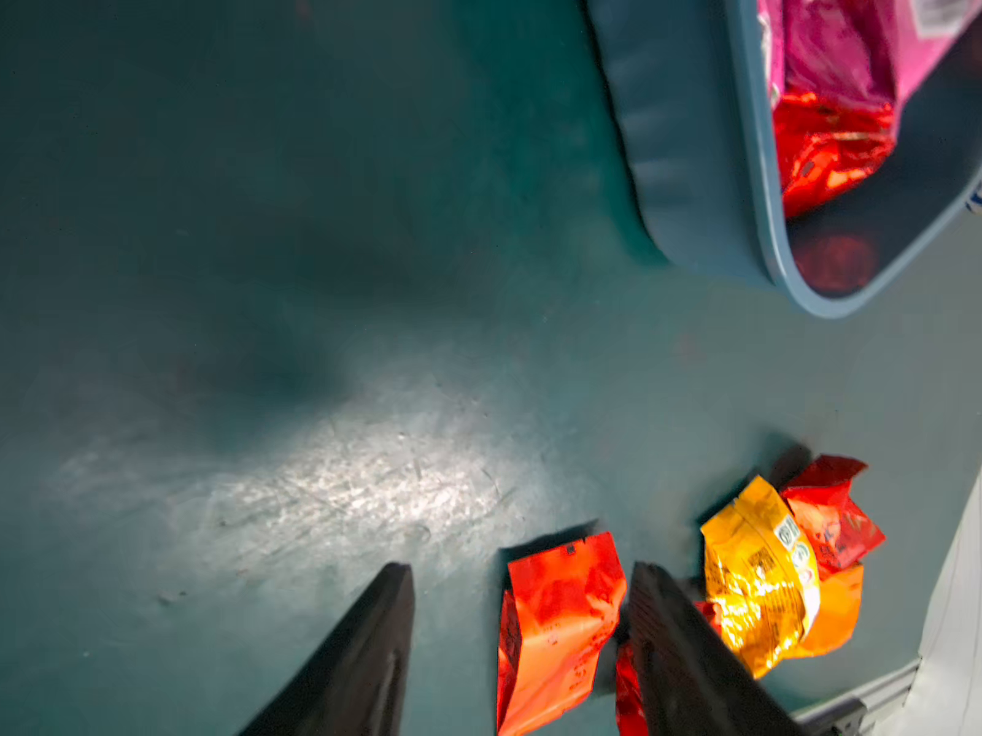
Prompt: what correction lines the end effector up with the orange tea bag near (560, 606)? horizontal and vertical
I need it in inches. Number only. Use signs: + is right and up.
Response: +0.6, -3.0

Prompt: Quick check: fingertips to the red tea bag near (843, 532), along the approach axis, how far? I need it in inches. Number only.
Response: 4.9

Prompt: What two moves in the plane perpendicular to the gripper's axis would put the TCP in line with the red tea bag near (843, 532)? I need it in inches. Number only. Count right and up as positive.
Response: +7.9, -4.8

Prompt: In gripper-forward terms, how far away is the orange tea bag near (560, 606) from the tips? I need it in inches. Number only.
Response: 1.9

